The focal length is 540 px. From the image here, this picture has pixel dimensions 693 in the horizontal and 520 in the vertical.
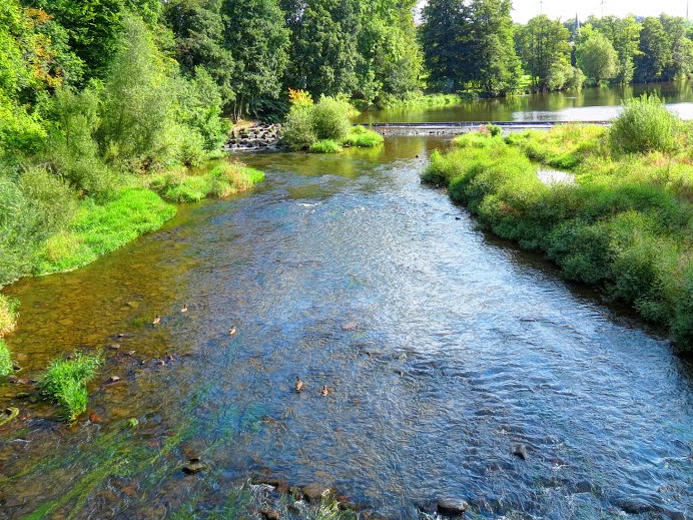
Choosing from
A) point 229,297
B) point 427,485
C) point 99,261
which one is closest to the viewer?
point 427,485

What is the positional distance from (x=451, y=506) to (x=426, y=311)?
7.58 metres

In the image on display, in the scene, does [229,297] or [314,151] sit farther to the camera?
[314,151]

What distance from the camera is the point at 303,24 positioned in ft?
223

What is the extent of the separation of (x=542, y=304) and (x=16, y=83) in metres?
24.3

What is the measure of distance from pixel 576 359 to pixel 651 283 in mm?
3994

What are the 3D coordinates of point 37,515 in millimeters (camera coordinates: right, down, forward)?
(-4923, 4052, 9366)

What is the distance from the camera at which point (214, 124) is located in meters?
42.1

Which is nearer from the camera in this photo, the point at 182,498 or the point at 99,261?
the point at 182,498

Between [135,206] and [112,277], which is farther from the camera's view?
[135,206]

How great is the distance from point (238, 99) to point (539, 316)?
177 ft

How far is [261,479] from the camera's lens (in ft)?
32.4

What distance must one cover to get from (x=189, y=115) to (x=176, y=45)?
1543 centimetres

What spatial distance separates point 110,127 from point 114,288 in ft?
46.5

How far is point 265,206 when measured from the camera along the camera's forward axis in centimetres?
2895

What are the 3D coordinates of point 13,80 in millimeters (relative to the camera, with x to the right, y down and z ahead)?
(-14571, -7946, 24001)

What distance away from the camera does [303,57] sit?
6911 centimetres

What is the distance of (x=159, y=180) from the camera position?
31900 millimetres

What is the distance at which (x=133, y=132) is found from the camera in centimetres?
2977

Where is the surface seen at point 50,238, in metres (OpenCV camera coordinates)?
(-11.01, -0.87, 20.87)

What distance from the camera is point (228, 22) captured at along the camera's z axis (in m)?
57.0

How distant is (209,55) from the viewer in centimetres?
5139

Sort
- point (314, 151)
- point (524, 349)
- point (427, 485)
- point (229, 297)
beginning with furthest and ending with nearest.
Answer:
1. point (314, 151)
2. point (229, 297)
3. point (524, 349)
4. point (427, 485)
